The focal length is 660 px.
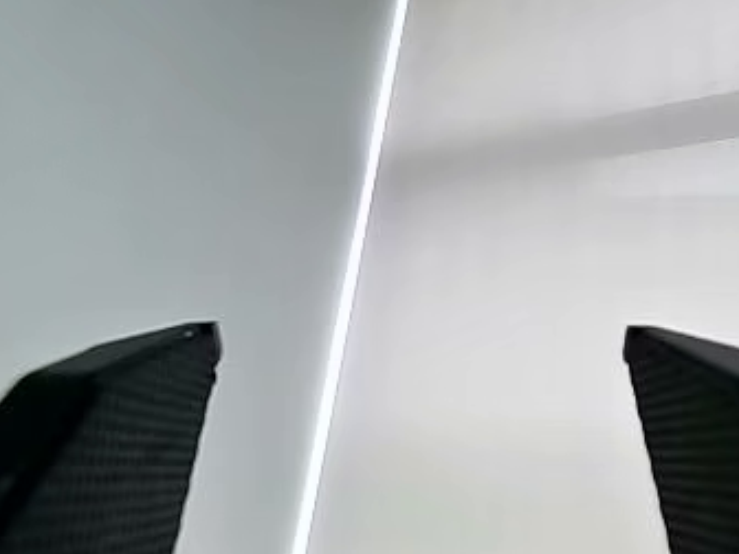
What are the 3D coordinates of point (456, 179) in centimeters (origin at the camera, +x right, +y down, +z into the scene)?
(14.3, -16.1, 107.9)

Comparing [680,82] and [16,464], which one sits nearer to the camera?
[16,464]

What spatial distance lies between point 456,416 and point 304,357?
25.6cm

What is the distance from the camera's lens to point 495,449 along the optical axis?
0.904 metres

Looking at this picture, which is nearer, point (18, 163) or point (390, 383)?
point (18, 163)

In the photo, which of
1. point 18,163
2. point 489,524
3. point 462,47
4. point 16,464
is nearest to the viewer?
point 16,464

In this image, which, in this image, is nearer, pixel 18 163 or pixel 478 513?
pixel 18 163

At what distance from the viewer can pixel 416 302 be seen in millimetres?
1047

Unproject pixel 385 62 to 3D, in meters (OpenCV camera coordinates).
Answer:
(0.032, -0.404, 1.244)

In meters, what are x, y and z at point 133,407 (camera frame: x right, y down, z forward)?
(-0.026, 0.015, 0.077)

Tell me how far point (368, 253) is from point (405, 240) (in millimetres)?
73

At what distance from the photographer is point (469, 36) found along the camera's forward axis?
1159 millimetres

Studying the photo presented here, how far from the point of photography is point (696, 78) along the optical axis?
3.051 ft

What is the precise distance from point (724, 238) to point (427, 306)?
43.0 cm

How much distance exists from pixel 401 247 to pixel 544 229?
0.242m

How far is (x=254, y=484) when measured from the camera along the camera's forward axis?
95.2 centimetres

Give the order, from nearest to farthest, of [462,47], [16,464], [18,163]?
[16,464]
[18,163]
[462,47]

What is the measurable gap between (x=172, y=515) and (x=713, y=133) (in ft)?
3.204

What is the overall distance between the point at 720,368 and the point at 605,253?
894 mm

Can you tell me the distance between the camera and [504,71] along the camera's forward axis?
43.26 inches

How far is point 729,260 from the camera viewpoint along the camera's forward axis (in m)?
0.835

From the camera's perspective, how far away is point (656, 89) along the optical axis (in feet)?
3.131

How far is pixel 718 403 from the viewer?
0.232ft
